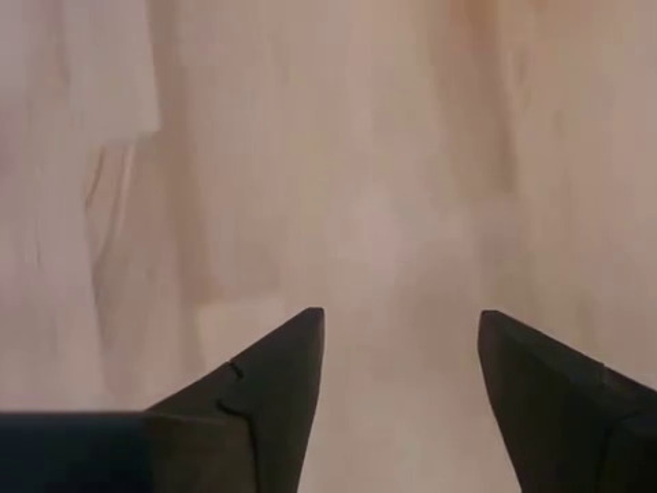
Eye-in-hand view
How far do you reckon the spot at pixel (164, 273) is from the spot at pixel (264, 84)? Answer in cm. 9.1 cm
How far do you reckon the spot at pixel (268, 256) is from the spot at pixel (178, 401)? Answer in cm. 12.0 cm
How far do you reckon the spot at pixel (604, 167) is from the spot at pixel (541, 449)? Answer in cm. 10.7 cm
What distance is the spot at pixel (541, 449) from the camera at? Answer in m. 0.074 m
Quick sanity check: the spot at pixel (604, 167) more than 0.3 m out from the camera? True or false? False
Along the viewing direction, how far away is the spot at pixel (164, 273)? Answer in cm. 19.9 cm
